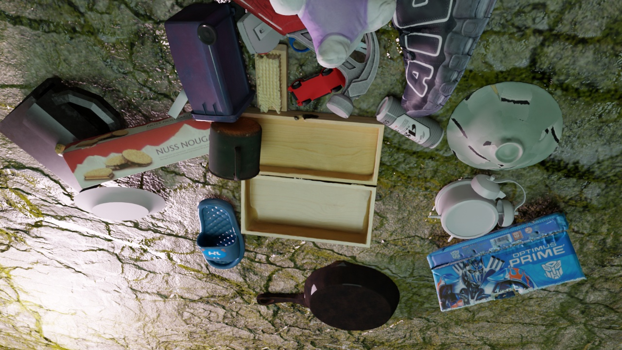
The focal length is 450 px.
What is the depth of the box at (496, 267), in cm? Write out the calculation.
Edges: (434, 282), (573, 246)
Actual span ≈ 25.6 cm
Span in pixels = sqrt((573 - 434)^2 + (282 - 246)^2) = 144 px
Depth = focal length * actual span / span in pixels = 450 * 25.6 / 144 = 80.0 cm
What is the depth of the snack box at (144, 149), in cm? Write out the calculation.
Edges: (67, 165), (210, 125)
Actual span ≈ 25.0 cm
Span in pixels = sqrt((210 - 67)^2 + (165 - 125)^2) = 148 px
Depth = focal length * actual span / span in pixels = 450 * 25.0 / 148 = 76.0 cm
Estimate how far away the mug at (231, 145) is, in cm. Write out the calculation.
Edges: (240, 117), (240, 180)
Actual span ≈ 10.0 cm
Span in pixels = 180 - 117 = 63 px
Depth = focal length * actual span / span in pixels = 450 * 10.0 / 63 = 71.4 cm
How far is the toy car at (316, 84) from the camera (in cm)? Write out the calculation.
Edges: (292, 96), (343, 75)
Actual span ≈ 8.6 cm
Span in pixels = sqrt((343 - 292)^2 + (96 - 75)^2) = 55 px
Depth = focal length * actual span / span in pixels = 450 * 8.6 / 55 = 70.4 cm
